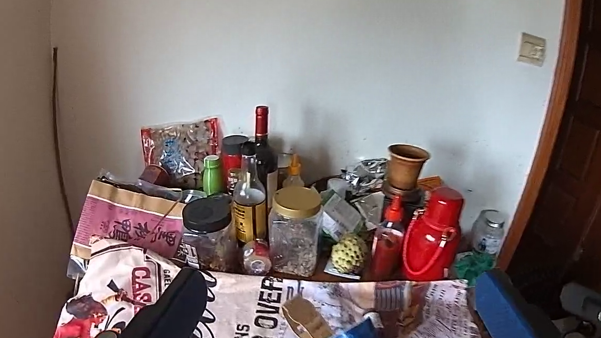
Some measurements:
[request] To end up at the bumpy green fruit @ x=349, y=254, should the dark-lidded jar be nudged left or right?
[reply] right
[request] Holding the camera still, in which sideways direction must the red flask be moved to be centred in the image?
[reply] left
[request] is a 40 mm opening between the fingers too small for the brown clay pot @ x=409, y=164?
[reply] yes
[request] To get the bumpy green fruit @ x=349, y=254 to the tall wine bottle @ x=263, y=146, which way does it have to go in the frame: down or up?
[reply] up
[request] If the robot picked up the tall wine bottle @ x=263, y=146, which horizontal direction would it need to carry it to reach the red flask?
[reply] right
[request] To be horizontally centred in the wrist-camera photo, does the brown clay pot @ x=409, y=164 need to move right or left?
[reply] left
